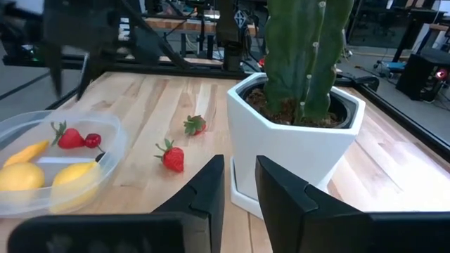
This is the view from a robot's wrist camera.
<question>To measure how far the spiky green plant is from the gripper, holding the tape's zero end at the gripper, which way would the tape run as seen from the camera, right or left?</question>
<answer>right</answer>
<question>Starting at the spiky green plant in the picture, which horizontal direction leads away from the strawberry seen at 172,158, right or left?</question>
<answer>right</answer>
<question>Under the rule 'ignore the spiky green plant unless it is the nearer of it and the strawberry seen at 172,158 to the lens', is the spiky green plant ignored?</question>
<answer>no</answer>
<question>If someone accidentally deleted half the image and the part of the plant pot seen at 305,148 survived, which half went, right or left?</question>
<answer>left</answer>
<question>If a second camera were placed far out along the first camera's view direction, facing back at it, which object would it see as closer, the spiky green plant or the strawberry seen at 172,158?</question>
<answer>the strawberry</answer>
